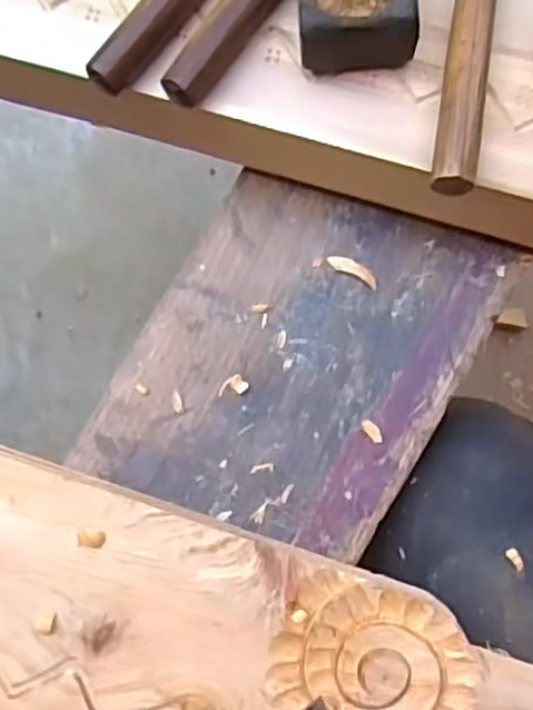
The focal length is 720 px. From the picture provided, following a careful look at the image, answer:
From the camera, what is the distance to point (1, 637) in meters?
0.280

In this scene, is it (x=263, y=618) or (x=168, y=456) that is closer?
(x=263, y=618)

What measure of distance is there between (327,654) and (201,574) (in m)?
0.060

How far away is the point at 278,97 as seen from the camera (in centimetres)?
33.2

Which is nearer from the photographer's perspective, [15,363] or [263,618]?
[263,618]

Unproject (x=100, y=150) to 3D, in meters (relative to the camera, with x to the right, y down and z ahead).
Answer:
(-0.218, -0.265, 0.971)

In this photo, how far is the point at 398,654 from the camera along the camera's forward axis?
0.891ft

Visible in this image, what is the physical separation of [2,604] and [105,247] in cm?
71.2

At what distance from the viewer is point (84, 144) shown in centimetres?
97.8

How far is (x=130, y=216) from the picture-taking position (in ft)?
3.081

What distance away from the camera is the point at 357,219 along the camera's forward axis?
0.368m

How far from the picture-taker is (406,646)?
0.273 meters

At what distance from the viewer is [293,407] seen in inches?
13.79

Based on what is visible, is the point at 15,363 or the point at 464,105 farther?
the point at 15,363

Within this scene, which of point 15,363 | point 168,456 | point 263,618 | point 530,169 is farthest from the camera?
point 15,363

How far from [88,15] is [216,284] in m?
0.134

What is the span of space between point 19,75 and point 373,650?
307 mm

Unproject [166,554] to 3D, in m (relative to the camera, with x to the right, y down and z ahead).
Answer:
(-0.041, 0.081, 0.283)

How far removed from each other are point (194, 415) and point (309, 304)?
0.262ft

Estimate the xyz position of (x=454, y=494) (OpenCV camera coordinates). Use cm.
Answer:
(9.2, 6.8, 34.5)

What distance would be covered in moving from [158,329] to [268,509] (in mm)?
105

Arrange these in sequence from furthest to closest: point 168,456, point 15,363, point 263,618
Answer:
point 15,363, point 168,456, point 263,618

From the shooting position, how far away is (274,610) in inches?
10.90
